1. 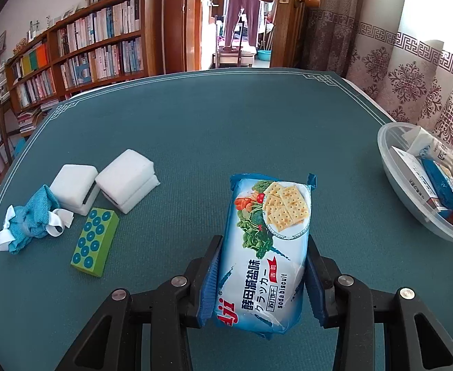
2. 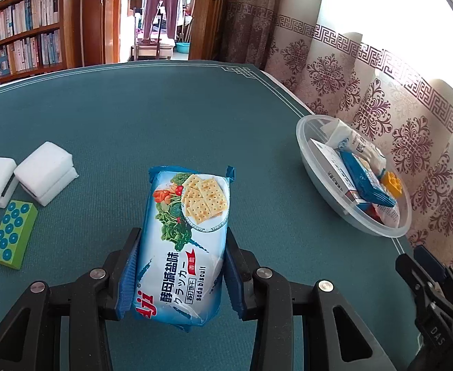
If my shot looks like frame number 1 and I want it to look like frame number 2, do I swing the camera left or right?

right

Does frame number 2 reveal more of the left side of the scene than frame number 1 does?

no

